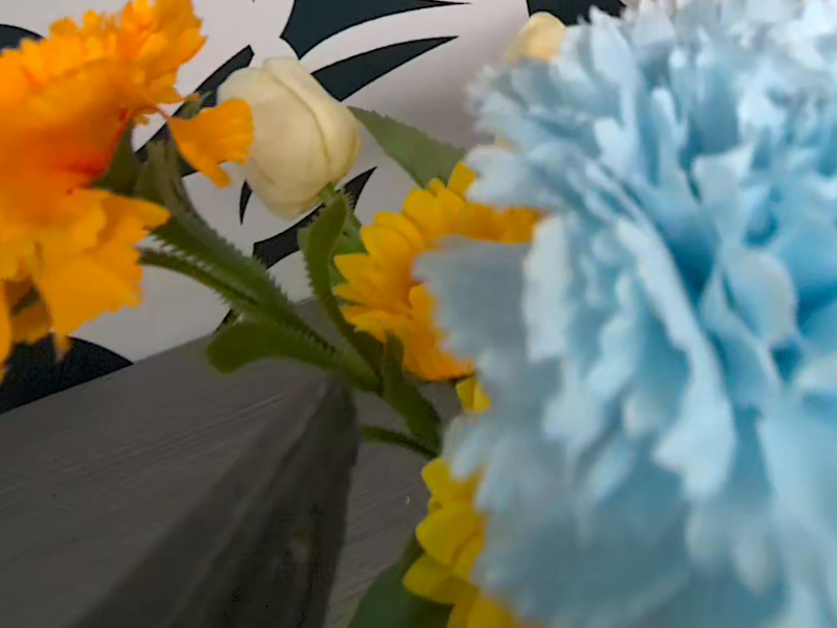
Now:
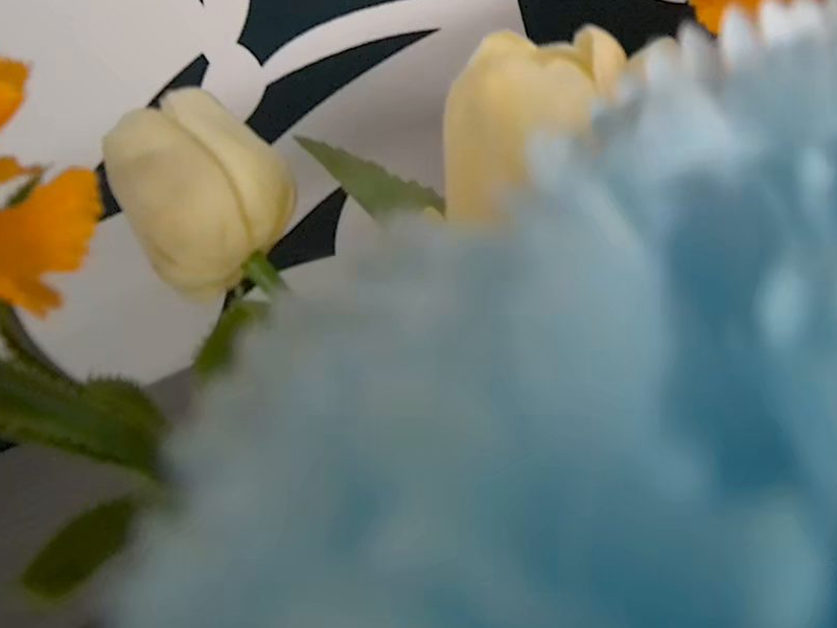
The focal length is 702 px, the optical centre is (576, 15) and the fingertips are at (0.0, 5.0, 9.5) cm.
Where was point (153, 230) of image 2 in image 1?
[258, 157]
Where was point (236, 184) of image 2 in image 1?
[322, 127]
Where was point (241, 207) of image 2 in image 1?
[325, 145]
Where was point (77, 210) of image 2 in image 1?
[240, 125]
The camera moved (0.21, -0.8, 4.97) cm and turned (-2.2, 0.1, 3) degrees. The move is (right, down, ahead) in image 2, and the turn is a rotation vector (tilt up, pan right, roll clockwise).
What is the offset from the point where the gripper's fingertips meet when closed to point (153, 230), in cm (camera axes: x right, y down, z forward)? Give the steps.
In image 1: (258, 157)
Lens distortion: small
Corrected for the turn = (258, 157) rotated by (2.2, -0.1, -3) degrees = (266, 146)
Parallax in x = 266 - 153 = 113 px
Pixels from centre = 266 - 576 = -310 px
Depth = (focal length * move right - pixels from centre * move ahead) / parallax = (702 * 0.21 - (-310) * 4.97) / 113 = (147.42 - (-1540.7)) / 113 = 1688.12 / 113 = 14.9 cm
Right of the camera: about -9.0 cm
Down from the camera: about 4.3 cm
Offset = (right, down, depth) - fingertips = (-9.0, 4.3, 14.9) - (0.0, 5.0, 9.5) = (-9.0, -0.7, 5.4) cm
Between the fingers? no
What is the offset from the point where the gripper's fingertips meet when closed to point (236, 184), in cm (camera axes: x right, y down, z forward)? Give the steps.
In image 1: (322, 127)
Lens distortion: small
Corrected for the turn = (322, 127) rotated by (2.2, -0.1, -3) degrees = (328, 113)
Parallax in x = 328 - 236 = 92 px
Pixels from centre = 328 - 576 = -248 px
Depth = (focal length * move right - pixels from centre * move ahead) / parallax = (702 * 0.21 - (-248) * 4.97) / 92 = (147.42 - (-1232.56)) / 92 = 1379.98 / 92 = 15.0 cm
Right of the camera: about -7.3 cm
Down from the camera: about 3.4 cm
Offset = (right, down, depth) - fingertips = (-7.3, 3.4, 15.0) - (0.0, 5.0, 9.5) = (-7.3, -1.6, 5.5) cm
Between the fingers? no
